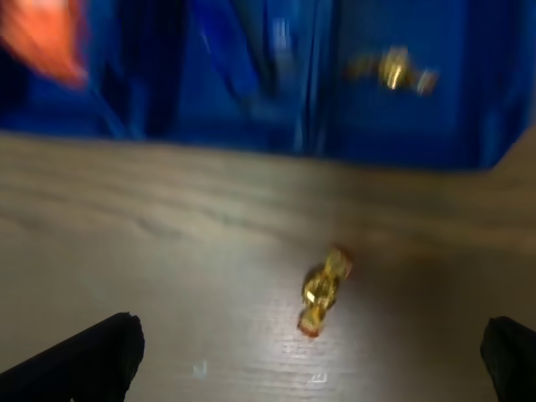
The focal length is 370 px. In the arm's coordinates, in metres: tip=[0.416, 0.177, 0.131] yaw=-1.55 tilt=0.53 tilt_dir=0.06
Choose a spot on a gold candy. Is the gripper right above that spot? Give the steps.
Gold candy: at (329, 274)
Going straight down, the gripper lands at: (323, 259)
Error right in the image: about 0.005 m
Error up in the image: about -0.008 m
Image right, in the arm's axes = (cos(yaw), sin(yaw)) = (cos(-1.55), sin(-1.55)) = (0.021, -1.000)
Image up, in the arm's axes = (-sin(yaw), cos(yaw)) = (1.000, 0.021)
Move = error right * image right + error up * image up = 0.005 * (0.021, -1.000) + (-0.008) * (1.000, 0.021) = (-0.008, -0.005) m
Goal = tip + move = (0.416, 0.177) + (-0.008, -0.005) = (0.408, 0.172) m
Length of the move = sqrt((-0.008)^2 + (-0.005)^2) = 0.009 m
Lined up (within 0.02 m)? 0.009 < 0.02, so yes
